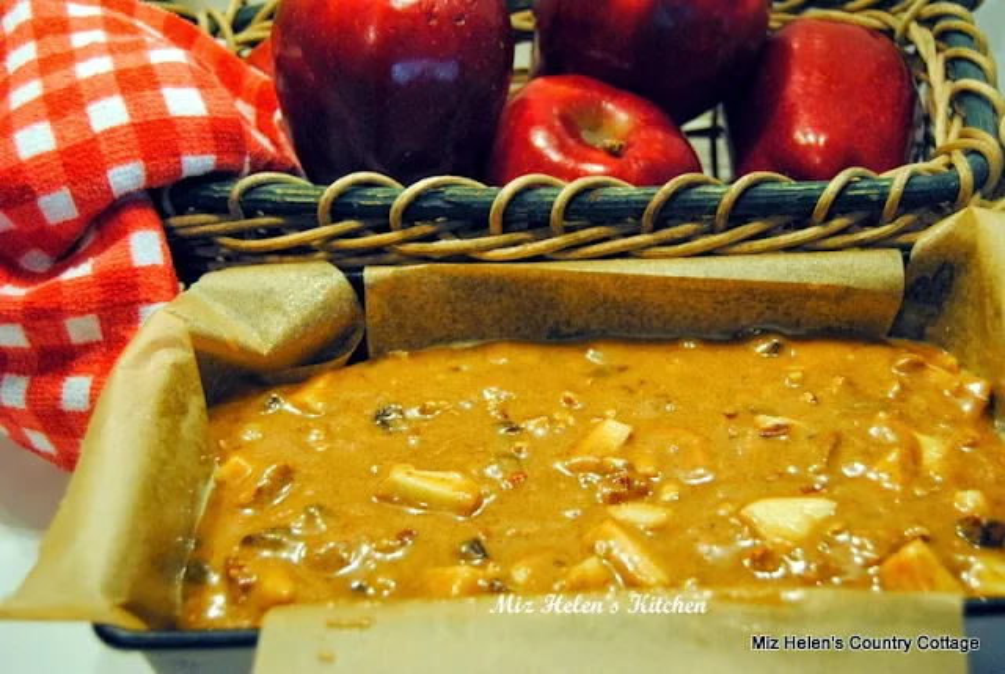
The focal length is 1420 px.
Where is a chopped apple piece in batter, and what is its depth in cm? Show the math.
Pixel: (787, 517)
Edge pixels: (745, 520), (836, 511)
Apparent span = √((836 - 745)² + (520 - 511)²) = 91 px
Actual span ≈ 2.5 cm
Depth = focal length · actual span / apparent span = 1420 · 2.5 / 91 = 39.0 cm
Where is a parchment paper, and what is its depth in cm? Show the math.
Pixel: (635, 297)
Edge pixels: (366, 307), (899, 288)
Apparent span = √((899 - 366)² + (307 - 288)²) = 533 px
Actual span ≈ 17.2 cm
Depth = focal length · actual span / apparent span = 1420 · 17.2 / 533 = 45.8 cm
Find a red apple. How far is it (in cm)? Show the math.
Pixel: (588, 135)
Edge pixels: (500, 126), (690, 145)
Apparent span = √((690 - 500)² + (145 - 126)²) = 191 px
Actual span ≈ 6.6 cm
Depth = focal length · actual span / apparent span = 1420 · 6.6 / 191 = 49.1 cm
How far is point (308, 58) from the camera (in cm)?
47.3
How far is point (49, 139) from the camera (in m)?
0.447
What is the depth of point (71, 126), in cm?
44.9
